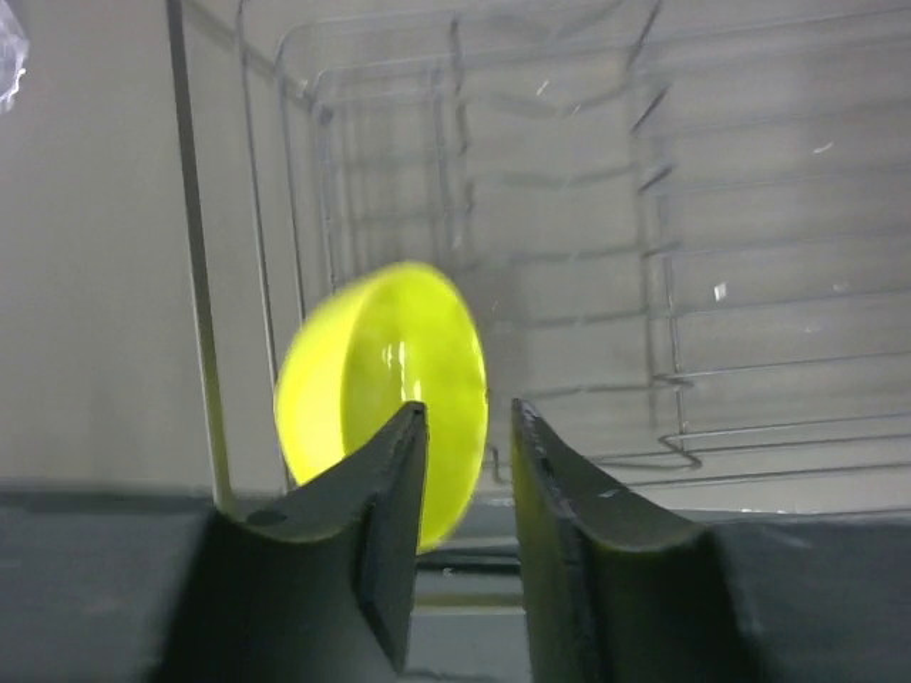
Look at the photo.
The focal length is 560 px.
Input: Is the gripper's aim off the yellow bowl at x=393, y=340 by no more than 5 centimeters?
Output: Nope.
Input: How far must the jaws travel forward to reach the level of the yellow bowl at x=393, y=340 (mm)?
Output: 78 millimeters.
